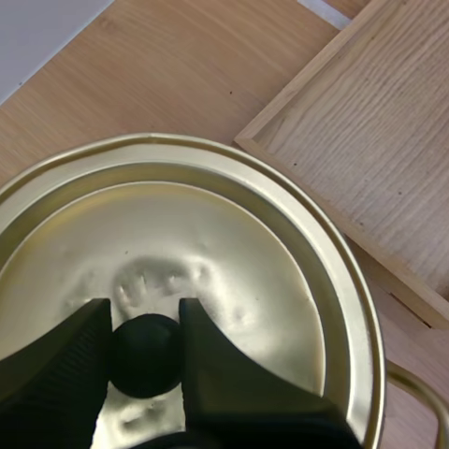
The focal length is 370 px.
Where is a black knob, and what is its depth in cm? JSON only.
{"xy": [148, 356], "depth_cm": 11.7}
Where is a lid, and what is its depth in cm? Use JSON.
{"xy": [159, 233], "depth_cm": 14.9}
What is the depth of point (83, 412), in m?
0.098
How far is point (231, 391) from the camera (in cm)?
6.3
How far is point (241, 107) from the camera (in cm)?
24.8
